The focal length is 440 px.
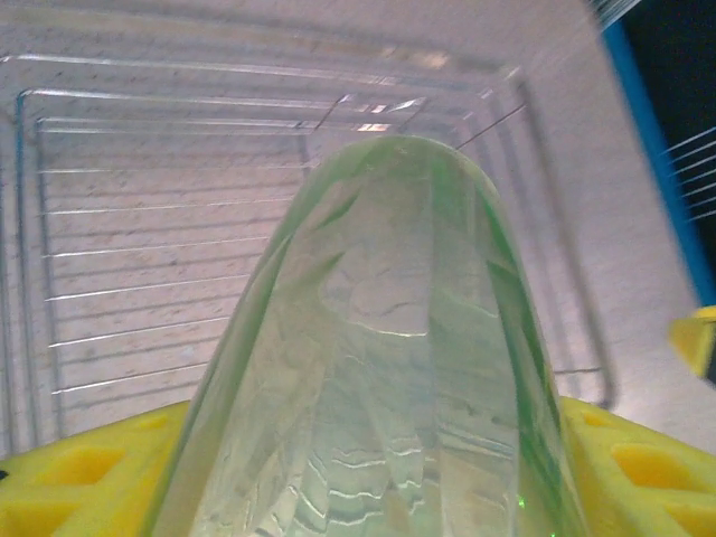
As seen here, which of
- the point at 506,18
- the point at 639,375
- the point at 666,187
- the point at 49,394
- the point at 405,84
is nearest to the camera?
the point at 49,394

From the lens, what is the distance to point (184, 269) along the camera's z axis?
1.123 ft

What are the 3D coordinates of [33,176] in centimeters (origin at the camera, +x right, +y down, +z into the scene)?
(-23.9, -6.7, 31.7)

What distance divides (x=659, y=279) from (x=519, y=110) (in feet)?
0.945

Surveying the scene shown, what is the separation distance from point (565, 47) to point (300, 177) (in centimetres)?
46.2

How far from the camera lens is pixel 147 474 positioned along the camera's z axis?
0.068m

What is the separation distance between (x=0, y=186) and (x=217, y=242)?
0.153 metres

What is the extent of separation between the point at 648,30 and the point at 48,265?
83.0 cm

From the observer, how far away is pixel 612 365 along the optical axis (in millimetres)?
496

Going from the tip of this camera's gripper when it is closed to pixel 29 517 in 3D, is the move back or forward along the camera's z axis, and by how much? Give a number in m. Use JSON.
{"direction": "back", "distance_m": 0.034}

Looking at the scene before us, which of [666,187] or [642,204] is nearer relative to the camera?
[642,204]

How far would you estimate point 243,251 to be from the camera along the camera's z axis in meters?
0.364

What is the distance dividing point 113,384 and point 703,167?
0.769 m

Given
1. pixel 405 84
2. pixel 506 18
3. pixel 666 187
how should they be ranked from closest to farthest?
pixel 405 84 < pixel 506 18 < pixel 666 187

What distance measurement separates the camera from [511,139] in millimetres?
520

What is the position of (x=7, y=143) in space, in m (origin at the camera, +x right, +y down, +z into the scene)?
(-0.257, -0.091, 0.315)

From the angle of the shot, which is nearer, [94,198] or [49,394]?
[49,394]

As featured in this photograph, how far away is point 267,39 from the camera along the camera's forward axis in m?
0.422

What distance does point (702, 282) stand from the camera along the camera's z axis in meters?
0.620

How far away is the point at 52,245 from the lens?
31.1cm

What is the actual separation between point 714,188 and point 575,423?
0.717 m

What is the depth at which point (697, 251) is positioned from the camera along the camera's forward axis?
24.83 inches

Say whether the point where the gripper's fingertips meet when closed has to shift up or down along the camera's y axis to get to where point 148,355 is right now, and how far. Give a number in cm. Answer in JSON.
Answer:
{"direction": "down", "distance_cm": 3.0}

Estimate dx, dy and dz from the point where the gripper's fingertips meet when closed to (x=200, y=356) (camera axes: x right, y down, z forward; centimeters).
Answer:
(-12.1, 3.3, 23.9)

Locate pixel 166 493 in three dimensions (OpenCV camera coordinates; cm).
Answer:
(-3.3, 3.9, 7.4)

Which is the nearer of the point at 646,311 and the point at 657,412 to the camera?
the point at 657,412

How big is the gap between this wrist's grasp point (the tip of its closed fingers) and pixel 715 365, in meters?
0.265
